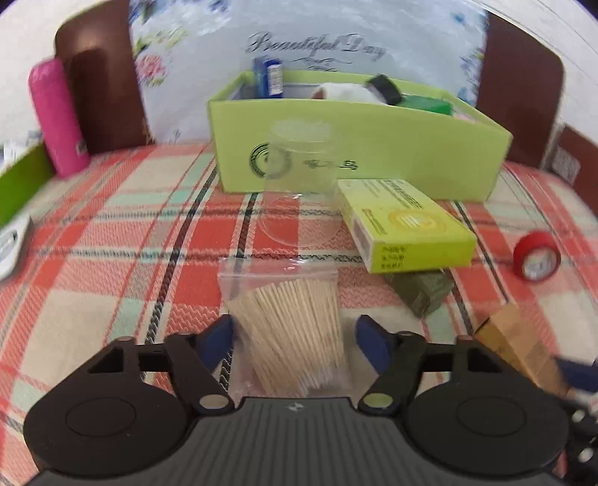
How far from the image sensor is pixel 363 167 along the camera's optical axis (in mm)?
229

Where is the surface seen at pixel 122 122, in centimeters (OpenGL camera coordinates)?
(-26.5, 20.0, -33.1)

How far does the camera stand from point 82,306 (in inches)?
6.24

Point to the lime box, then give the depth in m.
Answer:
(374, 150), 0.216 m

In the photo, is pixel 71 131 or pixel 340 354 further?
pixel 71 131

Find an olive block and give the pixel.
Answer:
(422,290)

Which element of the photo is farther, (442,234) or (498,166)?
(498,166)

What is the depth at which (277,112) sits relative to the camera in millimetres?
192

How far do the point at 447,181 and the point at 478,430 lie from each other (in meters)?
0.248

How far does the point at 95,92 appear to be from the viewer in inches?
11.34

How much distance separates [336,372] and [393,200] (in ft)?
0.405

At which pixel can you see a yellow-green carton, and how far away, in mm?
(407, 224), 149 mm

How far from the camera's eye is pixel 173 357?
0.255 feet

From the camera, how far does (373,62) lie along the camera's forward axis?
28.7 centimetres

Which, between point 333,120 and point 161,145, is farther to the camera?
point 161,145

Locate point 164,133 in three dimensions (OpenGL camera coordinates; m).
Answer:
(-0.194, 0.178, -0.353)

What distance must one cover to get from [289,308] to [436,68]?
37.1cm

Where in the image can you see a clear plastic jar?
[299, 180]

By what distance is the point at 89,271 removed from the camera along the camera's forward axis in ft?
0.596

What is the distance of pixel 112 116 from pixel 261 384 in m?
0.428

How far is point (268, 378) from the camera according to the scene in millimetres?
126
